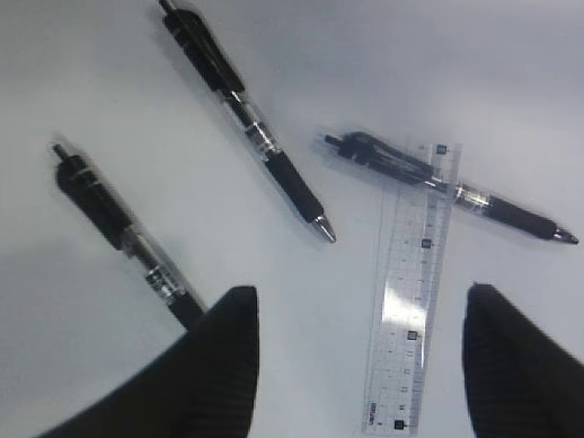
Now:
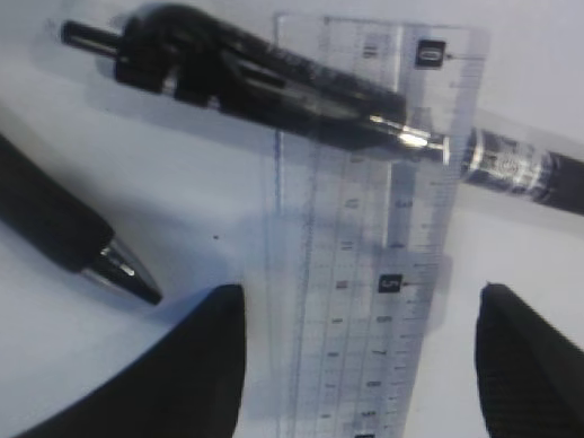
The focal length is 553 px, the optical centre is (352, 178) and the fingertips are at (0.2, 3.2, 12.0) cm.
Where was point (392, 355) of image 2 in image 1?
[427, 283]
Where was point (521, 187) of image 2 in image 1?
[477, 206]
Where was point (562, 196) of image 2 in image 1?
[493, 213]
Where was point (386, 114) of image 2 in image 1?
[425, 171]
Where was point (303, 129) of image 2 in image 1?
[396, 176]
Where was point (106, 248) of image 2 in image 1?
[319, 217]
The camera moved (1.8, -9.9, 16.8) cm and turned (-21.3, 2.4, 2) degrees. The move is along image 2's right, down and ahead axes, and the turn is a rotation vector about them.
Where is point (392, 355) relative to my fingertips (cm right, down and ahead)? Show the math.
Match in image 1: (427, 283)
Lens distortion: small
Without the rotation = (427, 283) rotated by (21.3, -2.4, -2) degrees = (403, 73)
Parallax in y = 73 - 355 = -282 px
Pixels from centre = 73 - 178 = -105 px
Depth = (focal length × move down - pixels from centre × move ahead) / parallax = (553 × (-9.9) - (-105) × 16.8) / (-282) = (-5474.7 - (-1764)) / (-282) = -3710.7 / (-282) = 13.2 cm
Right of the camera = (x - centre x) × depth / focal length = (392 - 352) × 13.2 / 553 = 1.0 cm
Down from the camera = (y - centre y) × depth / focal length = (355 - 178) × 13.2 / 553 = 4.2 cm
Offset = (right, down, depth) - fingertips = (1.0, 4.2, 13.2) - (0.2, 3.2, 12.0) = (0.8, 1.0, 1.2) cm
Is that point where the fingertips would close? maybe
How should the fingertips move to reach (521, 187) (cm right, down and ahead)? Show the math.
Match in image 1: (477, 206)
Lens distortion: small
Without the rotation = (477, 206) rotated by (21.3, -2.4, -2) degrees = (456, -10)
Parallax in y = -10 - 187 = -197 px
Pixels from centre = -10 - 178 = -188 px
Depth = (focal length × move down - pixels from centre × move ahead) / parallax = (553 × (-9.9) - (-188) × 16.8) / (-197) = (-5474.7 - (-3158.4)) / (-197) = -2316.3 / (-197) = 11.8 cm
Right of the camera = (x - centre x) × depth / focal length = (521 - 352) × 11.8 / 553 = 3.6 cm
Down from the camera = (y - centre y) × depth / focal length = (187 - 178) × 11.8 / 553 = 0.2 cm
Offset = (right, down, depth) - fingertips = (3.6, 0.2, 11.8) - (0.2, 3.2, 12.0) = (3.4, -3.0, -0.2) cm
Is that point where the fingertips would close? no
